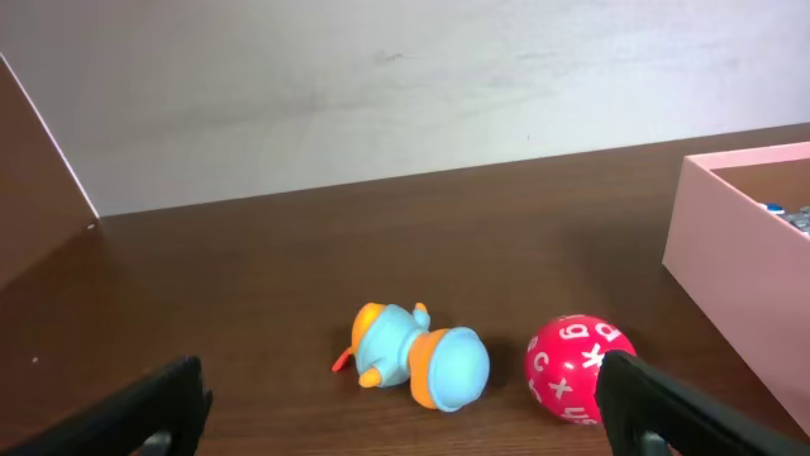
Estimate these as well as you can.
Question: If this photo were rotated 90 degrees clockwise, would the red ball seen at column 572, row 342 end up nearer the top or bottom?
A: bottom
B: top
Answer: A

Question: Shifting my gaze from the blue-and-orange duck toy seen at column 439, row 359 to the red ball seen at column 572, row 342 in this shot, do my eyes move right or left?
A: right
B: left
Answer: A

